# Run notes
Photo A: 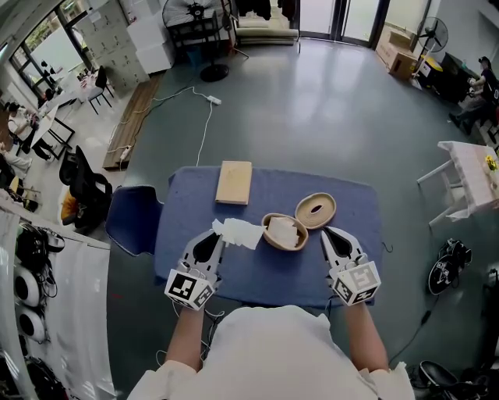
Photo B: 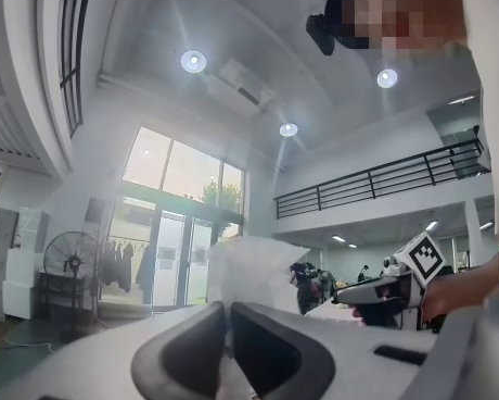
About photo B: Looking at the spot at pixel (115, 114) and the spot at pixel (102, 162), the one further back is the spot at pixel (115, 114).
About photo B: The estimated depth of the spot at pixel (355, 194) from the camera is 13.3 feet.
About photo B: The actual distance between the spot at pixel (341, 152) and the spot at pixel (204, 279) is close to 17.4 feet.
